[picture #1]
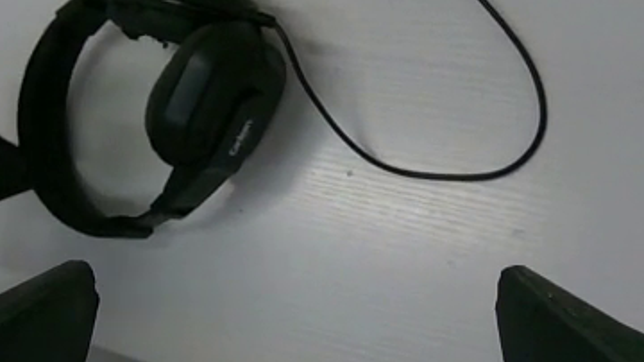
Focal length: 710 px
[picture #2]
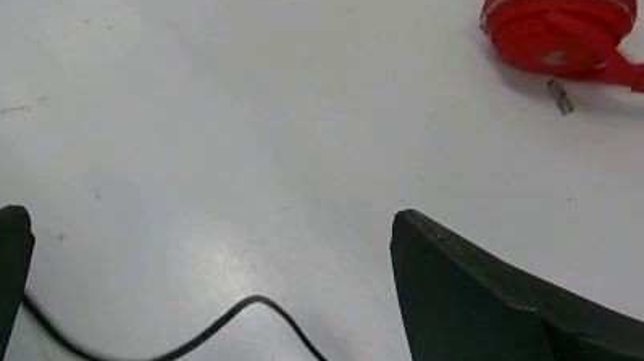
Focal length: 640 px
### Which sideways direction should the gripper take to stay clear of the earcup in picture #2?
left

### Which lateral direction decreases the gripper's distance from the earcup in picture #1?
left

